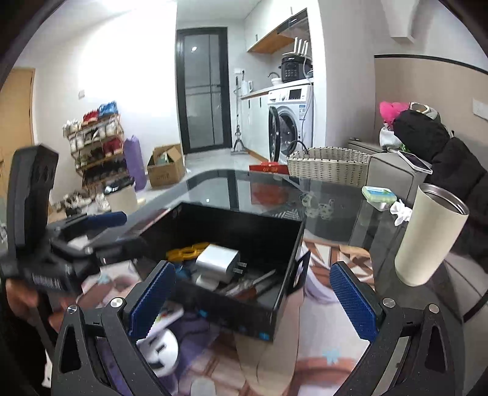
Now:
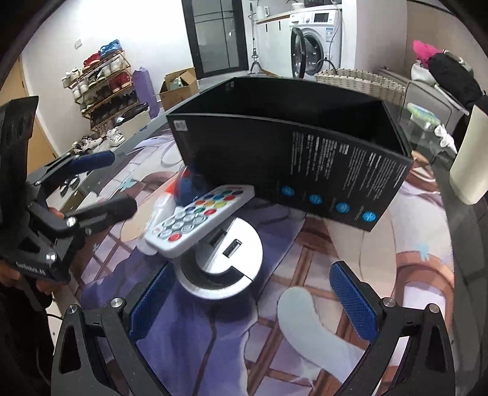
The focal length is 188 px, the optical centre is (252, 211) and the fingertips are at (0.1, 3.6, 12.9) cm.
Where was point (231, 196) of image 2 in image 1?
[166, 314]
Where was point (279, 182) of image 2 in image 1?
[197, 307]
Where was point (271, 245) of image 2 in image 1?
[191, 349]
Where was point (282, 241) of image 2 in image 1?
[198, 348]
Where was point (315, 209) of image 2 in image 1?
[226, 326]
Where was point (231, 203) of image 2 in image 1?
[164, 319]
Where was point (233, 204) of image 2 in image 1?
[166, 320]
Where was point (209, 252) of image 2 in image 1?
[148, 348]
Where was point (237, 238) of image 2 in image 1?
[164, 344]
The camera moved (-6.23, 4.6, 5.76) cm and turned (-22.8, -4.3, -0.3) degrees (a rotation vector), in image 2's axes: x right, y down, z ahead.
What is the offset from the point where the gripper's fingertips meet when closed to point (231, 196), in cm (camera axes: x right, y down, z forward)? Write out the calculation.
In image 1: (166, 314)
Lens distortion: too large to triangulate
Estimated depth ≈ 13.6 cm
Right of the camera = (x - centre x) · depth / focal length = (231 - 252) · 13.6 / 188 = -1.5 cm
Down from the camera = (y - centre y) · depth / focal length = (196 - 211) · 13.6 / 188 = -1.1 cm
From the fingertips = (right, down, depth) - fingertips = (-1.5, -1.1, 13.6) - (0.1, 3.6, 12.9) = (-1.6, -4.7, 0.7) cm
Would the fingertips close on that exact spot? no
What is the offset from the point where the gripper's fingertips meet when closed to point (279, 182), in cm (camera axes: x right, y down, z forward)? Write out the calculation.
In image 1: (197, 307)
Lens distortion: too large to triangulate
Estimated depth ≈ 13.4 cm
Right of the camera = (x - centre x) · depth / focal length = (279 - 252) · 13.4 / 188 = 1.9 cm
Down from the camera = (y - centre y) · depth / focal length = (182 - 211) · 13.4 / 188 = -2.1 cm
From the fingertips = (right, down, depth) - fingertips = (1.9, -2.1, 13.4) - (0.1, 3.6, 12.9) = (1.8, -5.7, 0.5) cm
Would the fingertips close on that exact spot? no
